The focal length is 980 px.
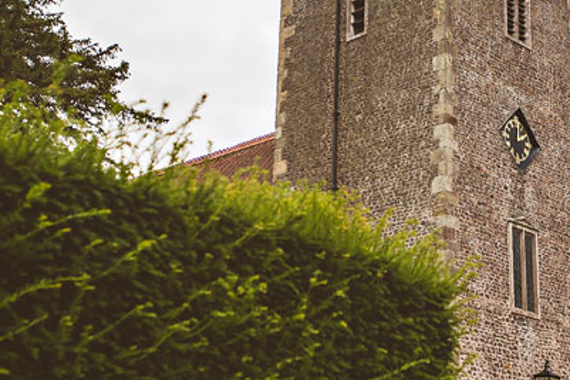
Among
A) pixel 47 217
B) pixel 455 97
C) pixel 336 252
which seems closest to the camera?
pixel 47 217

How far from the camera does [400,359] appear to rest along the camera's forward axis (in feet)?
22.6

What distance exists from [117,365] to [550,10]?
704 inches

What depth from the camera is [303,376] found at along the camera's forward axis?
6157 mm

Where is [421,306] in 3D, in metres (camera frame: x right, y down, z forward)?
(1.00, 0.85, 7.14)

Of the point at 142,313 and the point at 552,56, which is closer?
the point at 142,313

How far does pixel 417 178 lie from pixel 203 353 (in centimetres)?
1288

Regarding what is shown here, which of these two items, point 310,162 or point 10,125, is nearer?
point 10,125

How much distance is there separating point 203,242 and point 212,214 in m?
0.23

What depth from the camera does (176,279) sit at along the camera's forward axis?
5.69 metres

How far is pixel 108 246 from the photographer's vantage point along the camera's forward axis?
5.42 m

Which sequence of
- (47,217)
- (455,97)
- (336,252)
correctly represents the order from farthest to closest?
(455,97) > (336,252) > (47,217)

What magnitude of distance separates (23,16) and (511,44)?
1031cm

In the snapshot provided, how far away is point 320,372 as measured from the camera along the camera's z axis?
6.30 m

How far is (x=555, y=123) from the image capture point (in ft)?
66.8

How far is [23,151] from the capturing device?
17.3 ft

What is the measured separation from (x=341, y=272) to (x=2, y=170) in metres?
2.47

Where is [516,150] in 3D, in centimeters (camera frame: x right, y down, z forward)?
(465, -79, 1930)

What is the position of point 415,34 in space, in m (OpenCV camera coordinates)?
(2.58, -3.07, 19.13)

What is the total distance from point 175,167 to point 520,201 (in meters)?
14.0

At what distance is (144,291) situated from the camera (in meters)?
5.57

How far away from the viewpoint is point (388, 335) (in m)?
6.87
